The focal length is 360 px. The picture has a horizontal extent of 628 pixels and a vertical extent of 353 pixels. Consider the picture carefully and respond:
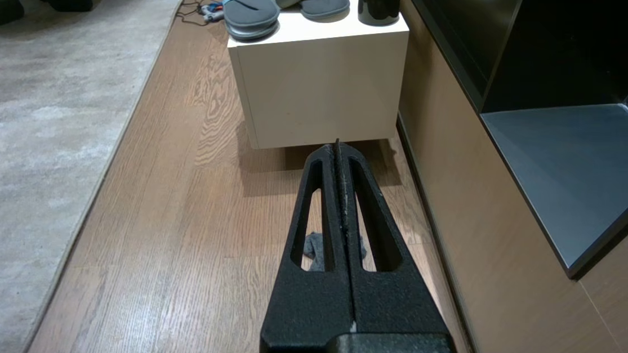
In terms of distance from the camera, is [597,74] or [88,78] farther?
[88,78]

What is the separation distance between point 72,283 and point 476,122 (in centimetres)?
93.9

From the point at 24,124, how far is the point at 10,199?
1.214 ft

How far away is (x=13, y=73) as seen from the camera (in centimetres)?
145.6

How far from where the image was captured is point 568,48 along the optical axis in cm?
52.4

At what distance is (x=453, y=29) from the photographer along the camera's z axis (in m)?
0.741

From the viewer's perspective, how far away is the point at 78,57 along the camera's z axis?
1.526 metres

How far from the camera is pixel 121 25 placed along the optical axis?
1707mm

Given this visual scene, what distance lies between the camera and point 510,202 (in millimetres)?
528

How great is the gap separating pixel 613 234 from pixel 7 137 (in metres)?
1.587

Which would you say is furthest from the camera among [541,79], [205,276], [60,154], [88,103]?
[88,103]

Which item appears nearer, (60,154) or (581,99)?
(581,99)

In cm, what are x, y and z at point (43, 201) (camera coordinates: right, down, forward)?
(-77.1, 7.2, 99.2)

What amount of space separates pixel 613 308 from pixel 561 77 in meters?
0.357

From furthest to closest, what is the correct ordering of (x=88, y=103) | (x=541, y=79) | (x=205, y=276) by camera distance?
(x=88, y=103) → (x=205, y=276) → (x=541, y=79)

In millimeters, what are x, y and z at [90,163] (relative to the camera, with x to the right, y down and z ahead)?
(-694, -41, 1087)

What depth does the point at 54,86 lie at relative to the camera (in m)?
1.378

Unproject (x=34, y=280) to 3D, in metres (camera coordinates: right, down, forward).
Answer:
(-0.666, 0.248, 0.832)

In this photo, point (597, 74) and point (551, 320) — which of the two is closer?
point (551, 320)

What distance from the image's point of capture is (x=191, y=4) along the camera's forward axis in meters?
1.834

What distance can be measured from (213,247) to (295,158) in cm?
35.3

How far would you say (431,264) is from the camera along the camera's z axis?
2.714 feet

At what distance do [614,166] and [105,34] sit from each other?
193.0cm
